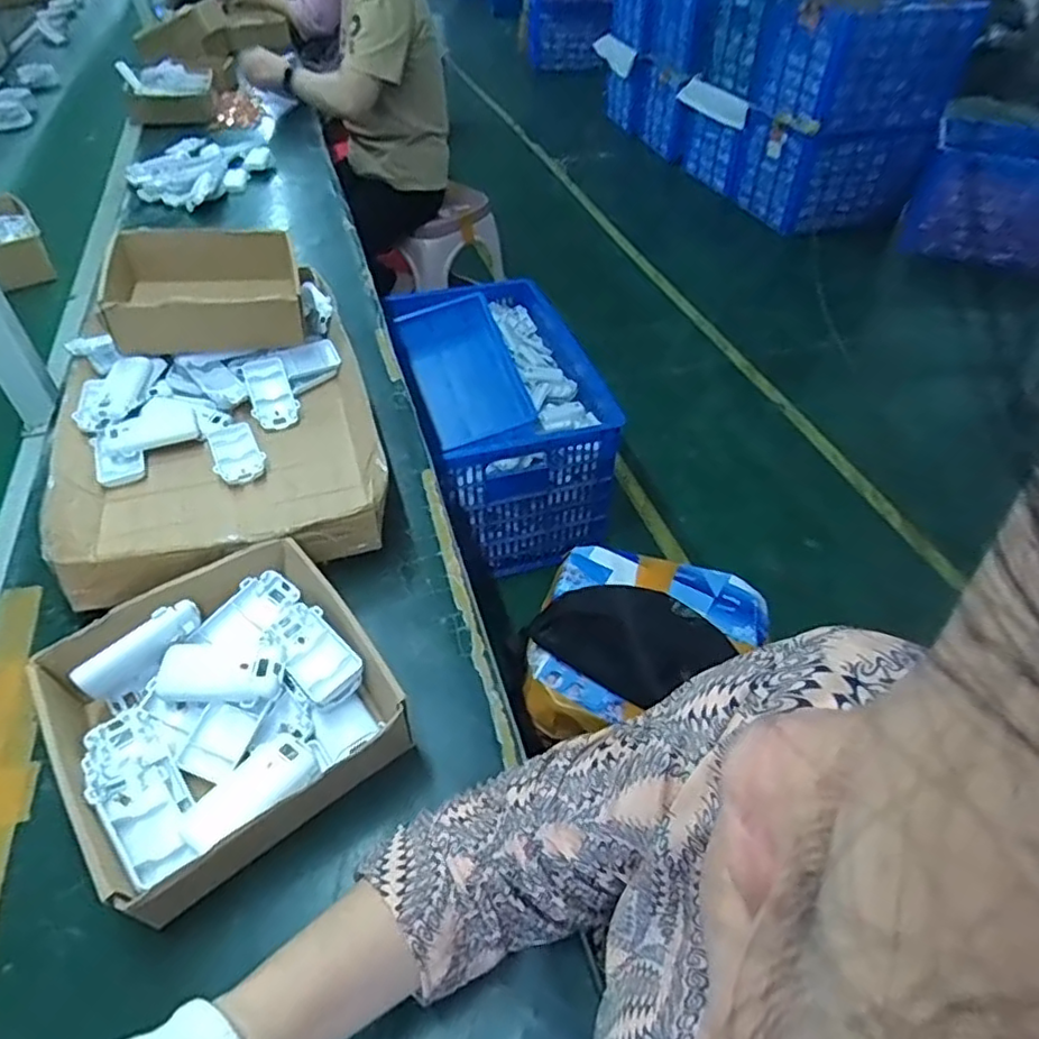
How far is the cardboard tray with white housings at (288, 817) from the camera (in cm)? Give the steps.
Endpoints: (67, 815), (364, 630)
True size ≈ 26.7 cm
Apparent size = √((364 - 67)² + (815 - 630)²) = 350 px
Focal length ≈ 670 px
Depth = focal length · true size / apparent size = 670 · 26.7 / 350 = 51.1 cm
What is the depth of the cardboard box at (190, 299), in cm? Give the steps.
Endpoints: (100, 292), (299, 292)
True size ≈ 24.8 cm
Apparent size = 299 - 100 = 199 px
Depth = focal length · true size / apparent size = 670 · 24.8 / 199 = 83.5 cm
